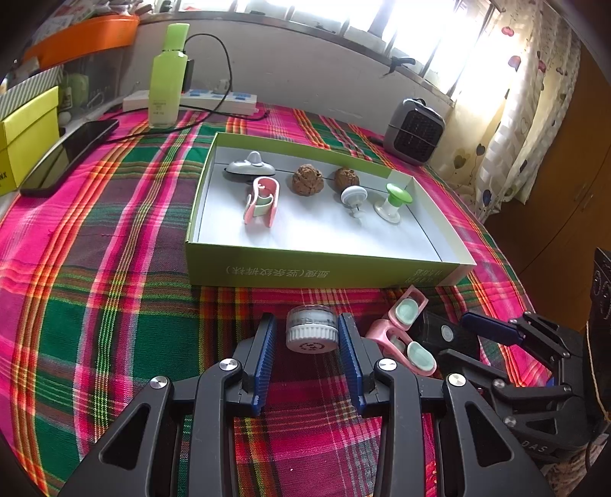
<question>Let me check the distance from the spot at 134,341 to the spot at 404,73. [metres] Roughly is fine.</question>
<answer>0.77 m</answer>
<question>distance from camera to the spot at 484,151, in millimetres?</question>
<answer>553 mm</answer>
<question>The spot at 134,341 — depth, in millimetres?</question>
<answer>94 mm</answer>
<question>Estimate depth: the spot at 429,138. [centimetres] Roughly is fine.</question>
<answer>39 cm</answer>
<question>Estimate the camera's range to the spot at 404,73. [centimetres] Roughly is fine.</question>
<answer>46 cm</answer>
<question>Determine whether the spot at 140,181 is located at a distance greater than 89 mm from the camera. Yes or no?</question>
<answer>Yes</answer>
